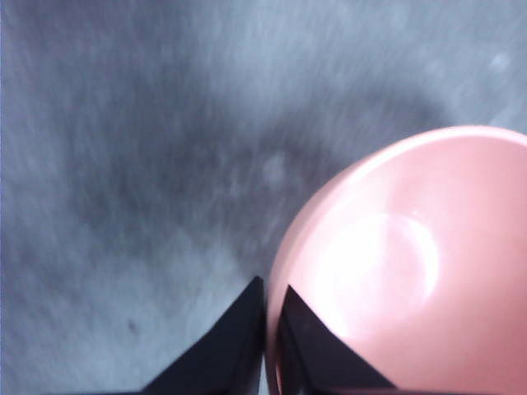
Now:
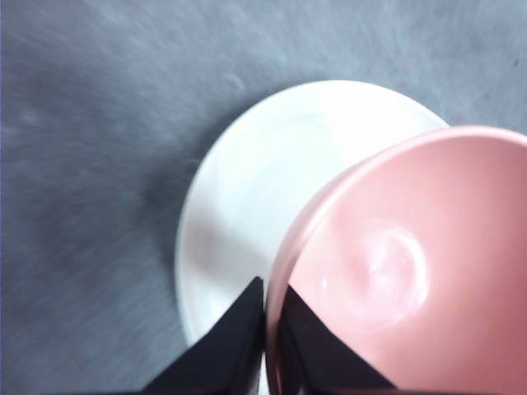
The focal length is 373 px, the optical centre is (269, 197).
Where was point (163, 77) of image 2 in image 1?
out of view
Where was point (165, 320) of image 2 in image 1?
out of view
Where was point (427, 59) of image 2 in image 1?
out of view
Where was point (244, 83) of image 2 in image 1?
out of view
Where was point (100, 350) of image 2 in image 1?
out of view
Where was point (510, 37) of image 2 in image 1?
out of view
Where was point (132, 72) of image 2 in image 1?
out of view
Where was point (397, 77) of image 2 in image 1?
out of view
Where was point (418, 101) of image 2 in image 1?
out of view
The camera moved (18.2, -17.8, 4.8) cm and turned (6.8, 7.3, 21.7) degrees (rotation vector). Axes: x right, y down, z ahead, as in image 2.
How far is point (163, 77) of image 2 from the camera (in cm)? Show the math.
In image 1: out of view, so can't triangulate
Estimated depth ≈ 21.6 cm
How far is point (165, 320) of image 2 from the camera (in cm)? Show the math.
In image 1: out of view, so can't triangulate
Estimated depth ≈ 18.9 cm
